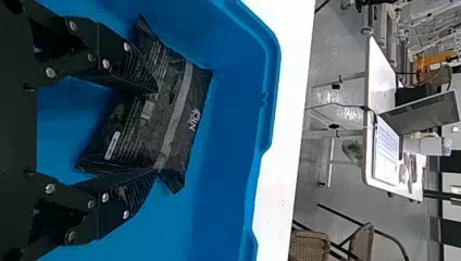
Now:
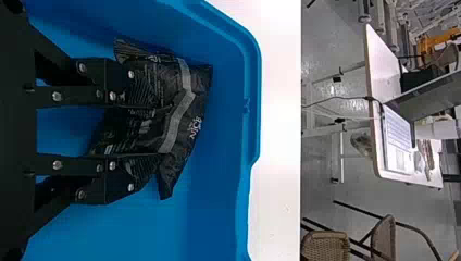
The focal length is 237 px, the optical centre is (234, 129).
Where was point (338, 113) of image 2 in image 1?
[332, 120]
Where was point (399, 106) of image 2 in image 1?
[392, 118]
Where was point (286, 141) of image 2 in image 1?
[288, 138]
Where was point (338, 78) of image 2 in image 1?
[337, 86]
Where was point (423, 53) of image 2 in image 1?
[418, 71]
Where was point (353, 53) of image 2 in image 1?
[353, 63]
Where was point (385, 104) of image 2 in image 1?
[379, 116]
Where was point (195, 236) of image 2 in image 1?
[203, 213]
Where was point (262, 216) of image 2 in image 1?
[260, 205]
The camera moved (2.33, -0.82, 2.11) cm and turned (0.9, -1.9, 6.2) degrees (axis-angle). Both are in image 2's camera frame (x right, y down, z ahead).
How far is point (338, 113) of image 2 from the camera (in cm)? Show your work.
Match in image 1: (332, 120)
Lens distortion: small
With the camera's turn undone = (332, 120) rotated by (-0.9, 1.9, -6.2) degrees = (340, 113)
Parallax in x = 340 - 338 = 2 px, too small to triangulate
Depth by eye ≈ 224.7 cm
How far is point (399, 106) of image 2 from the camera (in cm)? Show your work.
Match in image 1: (392, 118)
Lens distortion: small
With the camera's turn undone = (392, 118) rotated by (-0.9, 1.9, -6.2) degrees = (401, 104)
Parallax in x = 401 - 399 = 2 px, too small to triangulate
Depth by eye ≈ 90.3 cm
